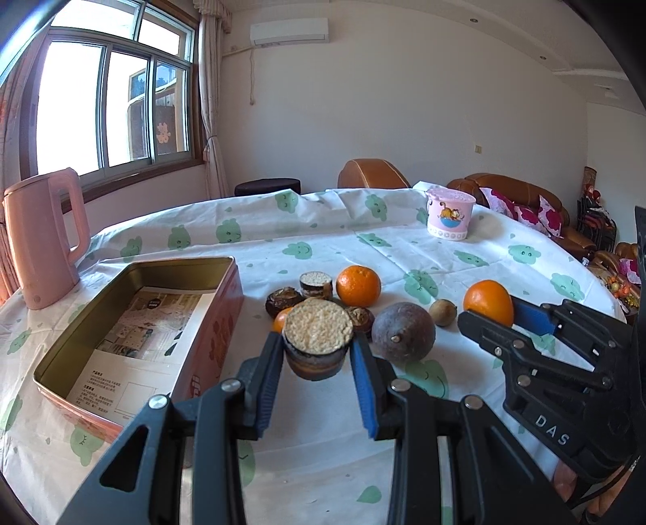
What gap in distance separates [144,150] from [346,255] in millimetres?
1849

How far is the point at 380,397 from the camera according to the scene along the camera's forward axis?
0.238 ft

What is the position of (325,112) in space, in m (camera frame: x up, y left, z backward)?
(1.625, -0.088, -2.055)

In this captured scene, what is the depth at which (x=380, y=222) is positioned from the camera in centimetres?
46.0

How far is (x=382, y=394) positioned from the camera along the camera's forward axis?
0.073 metres

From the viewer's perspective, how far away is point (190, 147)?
182.8 cm

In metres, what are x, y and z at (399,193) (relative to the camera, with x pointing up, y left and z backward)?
(0.182, -0.182, -0.501)

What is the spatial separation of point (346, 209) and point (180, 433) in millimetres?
440

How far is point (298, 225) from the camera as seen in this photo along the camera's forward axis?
0.424 m

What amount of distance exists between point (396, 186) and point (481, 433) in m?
1.405

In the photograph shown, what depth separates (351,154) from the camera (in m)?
2.264

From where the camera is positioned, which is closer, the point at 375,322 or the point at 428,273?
the point at 375,322

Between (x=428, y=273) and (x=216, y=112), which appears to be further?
(x=216, y=112)

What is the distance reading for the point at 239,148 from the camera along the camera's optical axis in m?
2.212

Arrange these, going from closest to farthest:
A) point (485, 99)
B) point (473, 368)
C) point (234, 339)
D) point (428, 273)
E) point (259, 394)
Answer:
point (259, 394), point (473, 368), point (234, 339), point (428, 273), point (485, 99)

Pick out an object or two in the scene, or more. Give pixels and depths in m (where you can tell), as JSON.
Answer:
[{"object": "small brown fruit", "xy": [442, 311], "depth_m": 0.207}, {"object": "counter", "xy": [323, 250], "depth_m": 0.368}, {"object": "dark purple round fruit", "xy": [404, 331], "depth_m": 0.151}, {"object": "open gold-lined tin box", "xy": [137, 319], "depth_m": 0.219}, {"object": "pink kettle", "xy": [45, 234]}, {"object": "printed paper sheet", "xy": [133, 347], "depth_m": 0.182}]

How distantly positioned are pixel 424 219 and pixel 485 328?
16.57 inches

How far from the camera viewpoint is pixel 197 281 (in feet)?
0.859
